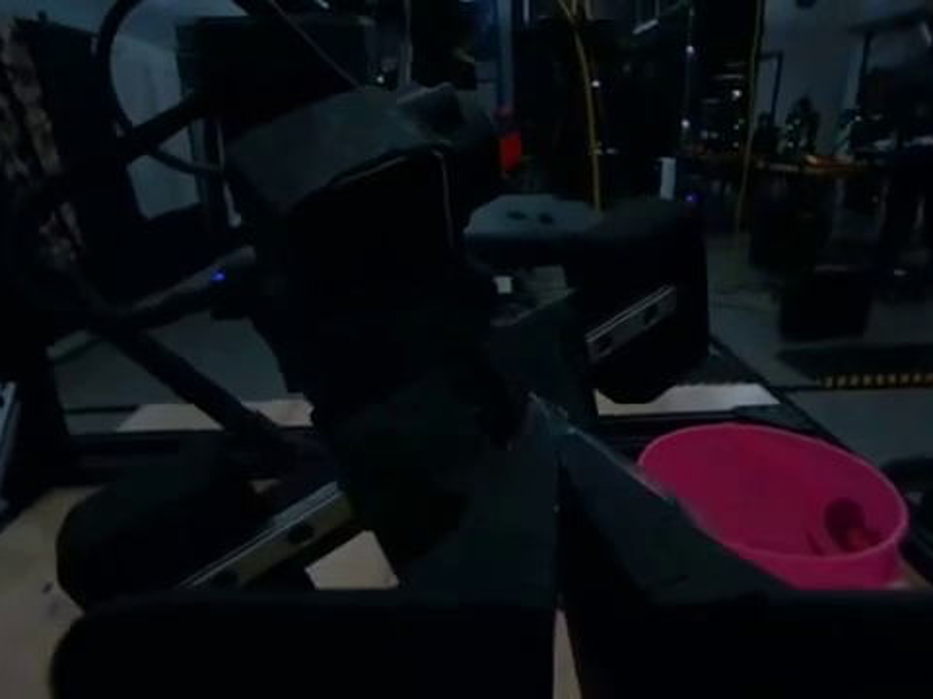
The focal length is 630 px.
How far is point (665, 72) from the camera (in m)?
4.554
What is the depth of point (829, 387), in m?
2.893
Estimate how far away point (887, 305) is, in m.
4.106
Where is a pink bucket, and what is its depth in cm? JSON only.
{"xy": [797, 505], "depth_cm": 41.9}
